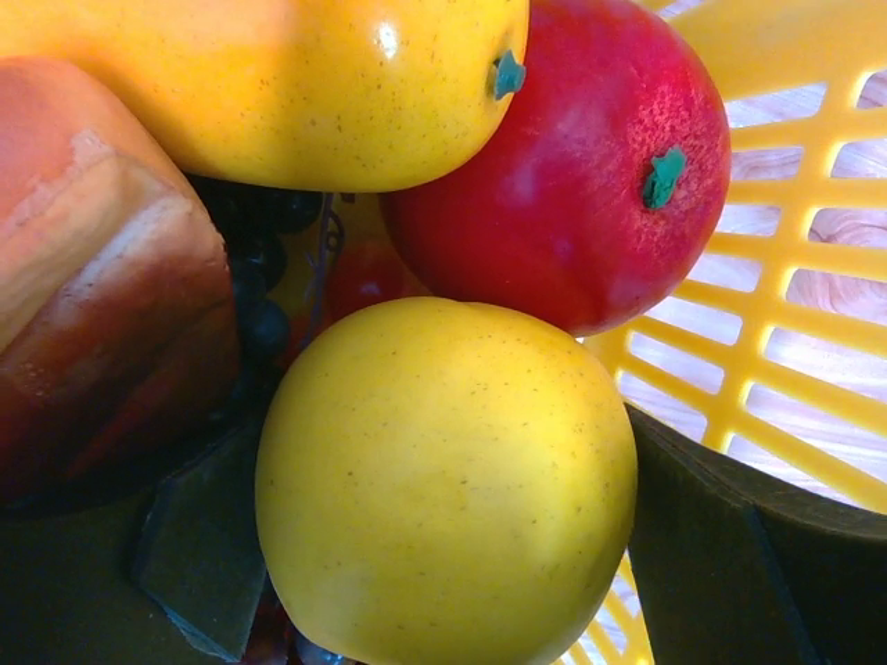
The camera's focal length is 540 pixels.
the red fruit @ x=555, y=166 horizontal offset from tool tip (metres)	right 0.02
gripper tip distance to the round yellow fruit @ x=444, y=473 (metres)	0.07
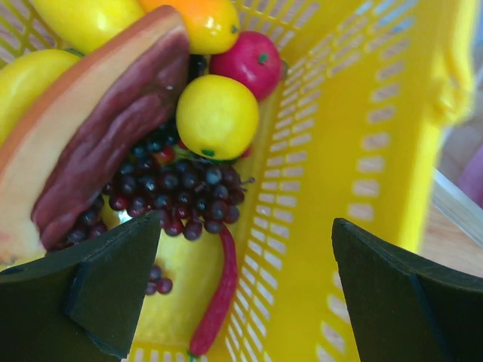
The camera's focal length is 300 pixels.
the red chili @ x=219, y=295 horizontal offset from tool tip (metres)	left 0.03
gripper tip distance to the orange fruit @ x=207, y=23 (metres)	0.20
